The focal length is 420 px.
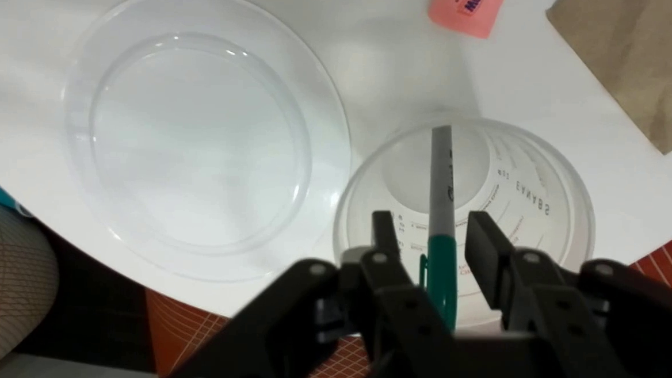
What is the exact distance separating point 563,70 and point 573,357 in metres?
0.208

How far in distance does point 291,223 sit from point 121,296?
108.9cm

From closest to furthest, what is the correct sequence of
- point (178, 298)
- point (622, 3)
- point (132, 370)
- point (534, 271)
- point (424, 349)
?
point (424, 349) < point (534, 271) < point (622, 3) < point (178, 298) < point (132, 370)

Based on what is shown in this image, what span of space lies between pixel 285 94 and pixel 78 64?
126 millimetres

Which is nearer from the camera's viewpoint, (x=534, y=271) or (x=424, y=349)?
(x=424, y=349)

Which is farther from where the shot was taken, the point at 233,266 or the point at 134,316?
the point at 134,316

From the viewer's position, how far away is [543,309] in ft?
0.306

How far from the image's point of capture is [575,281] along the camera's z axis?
0.120 metres

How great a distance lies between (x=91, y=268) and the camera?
1.170 metres

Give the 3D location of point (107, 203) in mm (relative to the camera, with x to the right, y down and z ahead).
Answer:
(-151, 10, 285)

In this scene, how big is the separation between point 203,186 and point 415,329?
219 mm

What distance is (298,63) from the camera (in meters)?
0.250

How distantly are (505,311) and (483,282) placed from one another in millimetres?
17

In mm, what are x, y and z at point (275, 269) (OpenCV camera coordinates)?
(-42, 56, 295)

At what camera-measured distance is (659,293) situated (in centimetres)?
10.5

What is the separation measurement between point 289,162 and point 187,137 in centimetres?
6.6

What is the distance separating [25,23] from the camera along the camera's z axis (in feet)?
0.851

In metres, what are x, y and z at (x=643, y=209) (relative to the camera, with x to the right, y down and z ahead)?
(0.193, 0.013, 0.258)

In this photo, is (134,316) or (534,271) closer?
(534,271)

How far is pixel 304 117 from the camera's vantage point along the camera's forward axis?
260mm

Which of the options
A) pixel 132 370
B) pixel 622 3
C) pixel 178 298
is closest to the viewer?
pixel 622 3

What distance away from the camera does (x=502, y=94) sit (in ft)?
0.806

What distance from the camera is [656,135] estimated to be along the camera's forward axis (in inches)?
9.57
